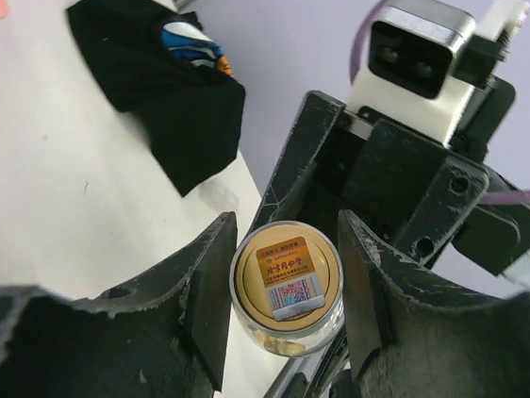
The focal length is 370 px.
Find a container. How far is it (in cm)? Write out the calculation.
Position in the image: (285, 270)
Opposite edges: (284, 221), (287, 355)
Size in pixels = √((287 - 284)² + (355 - 221)²) = 134 px
Physical size ≈ 4.7 cm
Depth = focal length × physical size / size in pixels = 370 × 4.7 / 134 = 13.0 cm
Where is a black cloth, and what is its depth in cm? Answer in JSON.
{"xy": [187, 105], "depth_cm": 48.9}
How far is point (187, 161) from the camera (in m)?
0.50
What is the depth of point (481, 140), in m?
0.25
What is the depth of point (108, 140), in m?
0.42
